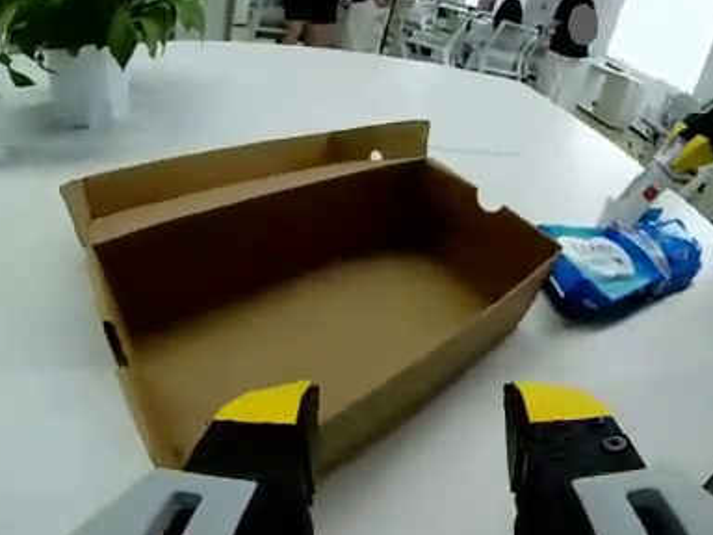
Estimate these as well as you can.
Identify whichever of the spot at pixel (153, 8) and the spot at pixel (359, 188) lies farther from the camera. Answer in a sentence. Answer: It's the spot at pixel (153, 8).
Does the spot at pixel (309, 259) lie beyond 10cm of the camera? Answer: yes
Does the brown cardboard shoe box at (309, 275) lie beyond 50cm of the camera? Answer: no
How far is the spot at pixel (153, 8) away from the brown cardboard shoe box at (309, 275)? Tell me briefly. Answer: Just about 44.1cm.
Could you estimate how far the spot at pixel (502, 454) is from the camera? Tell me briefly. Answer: Looks like 23.3cm.
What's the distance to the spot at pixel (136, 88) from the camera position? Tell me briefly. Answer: Somewhere near 58.8cm.
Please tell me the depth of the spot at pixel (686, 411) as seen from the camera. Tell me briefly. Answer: Depth: 25.4cm.
